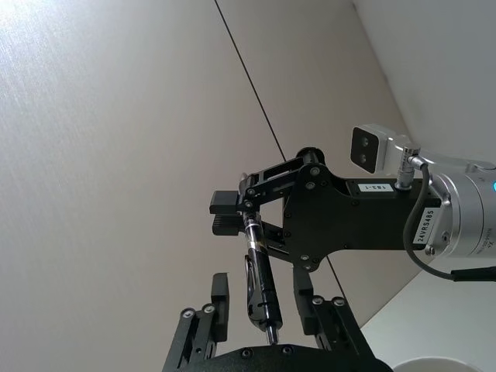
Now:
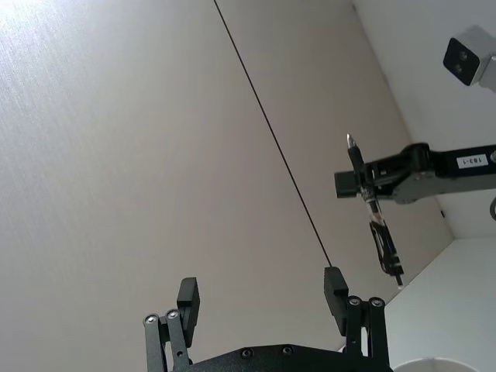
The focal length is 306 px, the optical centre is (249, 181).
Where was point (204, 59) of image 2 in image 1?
[204, 57]
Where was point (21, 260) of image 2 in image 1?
[21, 258]
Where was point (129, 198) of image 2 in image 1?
[128, 196]
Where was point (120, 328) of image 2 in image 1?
[119, 325]
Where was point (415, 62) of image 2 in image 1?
[415, 61]
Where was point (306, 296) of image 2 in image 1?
hidden
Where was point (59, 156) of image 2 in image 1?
[59, 154]
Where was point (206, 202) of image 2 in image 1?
[205, 201]
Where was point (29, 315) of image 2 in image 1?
[29, 312]
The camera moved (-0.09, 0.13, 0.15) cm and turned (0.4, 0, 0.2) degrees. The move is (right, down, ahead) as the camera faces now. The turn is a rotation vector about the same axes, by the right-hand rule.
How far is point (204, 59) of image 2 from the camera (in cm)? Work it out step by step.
Same point in image 1: (204, 57)
Lens distortion: small
Corrected for the turn = (204, 57) rotated by (-0.4, 0, -0.2) degrees = (204, 60)
Disparity in y = 60 - 59 = 1 px, too small to triangulate
Depth ≈ 56.1 cm
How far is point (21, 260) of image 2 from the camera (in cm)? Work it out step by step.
Same point in image 1: (21, 258)
Lens distortion: small
Corrected for the turn = (21, 258) rotated by (-0.4, 0, -0.2) degrees = (21, 261)
Disparity in y = 261 - 260 = 1 px, too small to triangulate
Depth ≈ 36.1 cm
